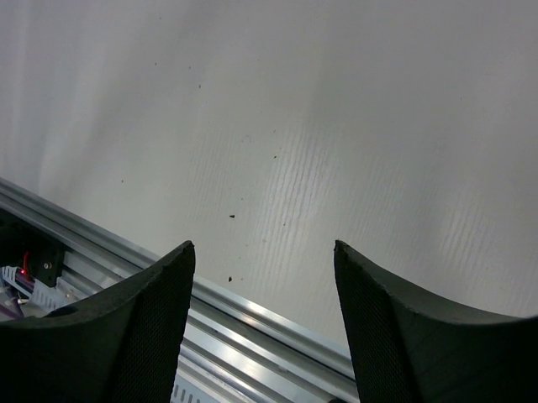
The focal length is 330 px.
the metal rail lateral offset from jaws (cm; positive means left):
+2.3
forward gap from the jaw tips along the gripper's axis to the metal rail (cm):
2.6
